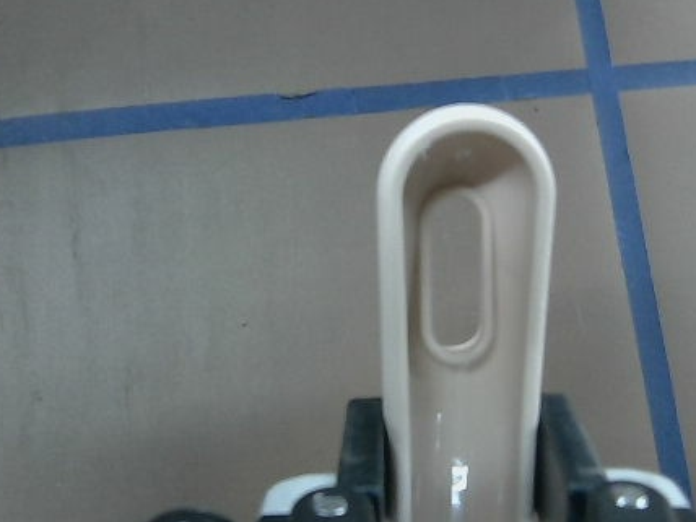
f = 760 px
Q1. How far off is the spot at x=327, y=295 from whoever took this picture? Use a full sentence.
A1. The distance between the lens and the spot at x=327, y=295 is 25.7 cm.

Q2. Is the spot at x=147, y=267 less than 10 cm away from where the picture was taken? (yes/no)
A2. no

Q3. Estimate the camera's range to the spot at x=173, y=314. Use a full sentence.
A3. From the lens, the spot at x=173, y=314 is about 25.5 cm away.

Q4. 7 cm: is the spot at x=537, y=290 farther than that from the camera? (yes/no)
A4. yes

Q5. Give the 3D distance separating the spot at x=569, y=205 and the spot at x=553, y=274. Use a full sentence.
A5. The actual distance between the spot at x=569, y=205 and the spot at x=553, y=274 is close to 2.5 cm.

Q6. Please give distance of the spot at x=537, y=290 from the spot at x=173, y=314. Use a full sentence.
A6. The distance separating the spot at x=537, y=290 and the spot at x=173, y=314 is roughly 14.6 cm.

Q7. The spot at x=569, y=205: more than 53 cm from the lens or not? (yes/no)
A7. no

